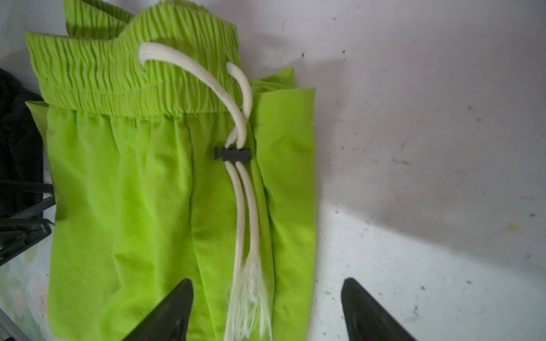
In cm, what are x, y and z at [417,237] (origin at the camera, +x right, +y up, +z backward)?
(9.3, -3.4, -11.9)

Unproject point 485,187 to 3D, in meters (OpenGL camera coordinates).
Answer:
(0.120, -0.004, -0.106)

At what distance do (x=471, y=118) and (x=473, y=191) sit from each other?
3.8cm

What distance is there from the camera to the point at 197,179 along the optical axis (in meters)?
0.131

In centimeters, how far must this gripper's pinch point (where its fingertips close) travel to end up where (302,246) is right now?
4.8

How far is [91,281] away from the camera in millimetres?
200

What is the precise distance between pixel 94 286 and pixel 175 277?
0.129 meters

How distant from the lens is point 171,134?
125 millimetres

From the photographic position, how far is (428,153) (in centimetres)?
11.3

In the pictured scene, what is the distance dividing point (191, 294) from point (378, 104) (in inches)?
5.67

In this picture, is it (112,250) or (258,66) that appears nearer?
(258,66)

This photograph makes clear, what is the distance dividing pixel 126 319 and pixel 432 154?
0.271m

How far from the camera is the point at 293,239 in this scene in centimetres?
13.5

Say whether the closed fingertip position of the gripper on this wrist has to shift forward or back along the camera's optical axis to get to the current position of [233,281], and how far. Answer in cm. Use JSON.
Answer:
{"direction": "forward", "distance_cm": 3.9}

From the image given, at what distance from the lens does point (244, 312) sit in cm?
13.4

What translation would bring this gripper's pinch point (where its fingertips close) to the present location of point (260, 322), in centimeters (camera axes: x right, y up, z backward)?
(-0.5, -4.6, -4.4)

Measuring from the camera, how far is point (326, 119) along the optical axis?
130 millimetres

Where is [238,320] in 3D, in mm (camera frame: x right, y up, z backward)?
(-21, -93, -134)

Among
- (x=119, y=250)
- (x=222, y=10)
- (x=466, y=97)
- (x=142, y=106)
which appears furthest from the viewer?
(x=119, y=250)

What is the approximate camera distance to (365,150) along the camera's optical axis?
0.407ft

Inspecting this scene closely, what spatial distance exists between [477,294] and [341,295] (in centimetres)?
9.1

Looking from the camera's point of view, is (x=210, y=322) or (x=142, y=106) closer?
(x=142, y=106)

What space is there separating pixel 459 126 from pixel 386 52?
0.057m

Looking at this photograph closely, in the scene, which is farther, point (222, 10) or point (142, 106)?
point (222, 10)

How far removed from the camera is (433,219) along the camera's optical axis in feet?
0.380

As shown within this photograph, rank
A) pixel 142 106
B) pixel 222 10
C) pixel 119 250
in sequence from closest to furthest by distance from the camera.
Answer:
pixel 142 106
pixel 222 10
pixel 119 250

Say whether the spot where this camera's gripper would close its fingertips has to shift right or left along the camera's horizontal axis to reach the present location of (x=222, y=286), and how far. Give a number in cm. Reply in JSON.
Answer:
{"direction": "left", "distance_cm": 3.3}
